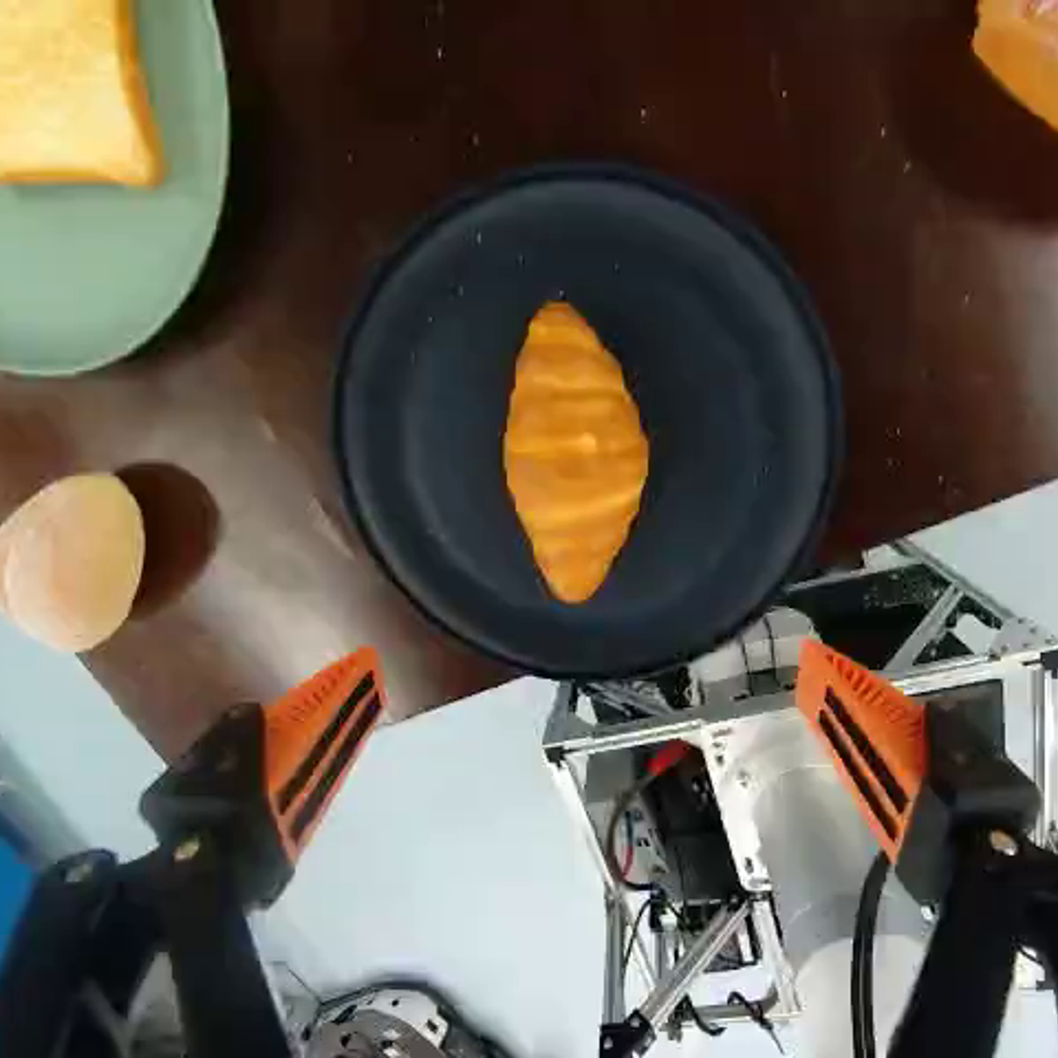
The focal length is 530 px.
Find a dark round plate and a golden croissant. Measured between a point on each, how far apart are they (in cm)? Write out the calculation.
Dark round plate: pixel (708, 325), depth ~ 22.8 cm
Golden croissant: pixel (576, 441), depth ~ 21.6 cm
Gap in the image plane ~ 7.8 cm
Depth gap = 22.8 - 21.6 = 1.2 cm
Straight-line distance = sqrt(gap in the image plane**2 + depth gap**2) = sqrt(7.8**2 + 1.2**2) = 7.9 cm
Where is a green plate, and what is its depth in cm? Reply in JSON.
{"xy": [36, 281], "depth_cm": 25.0}
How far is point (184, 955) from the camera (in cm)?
8.8
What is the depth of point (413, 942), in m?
1.49
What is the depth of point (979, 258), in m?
0.22
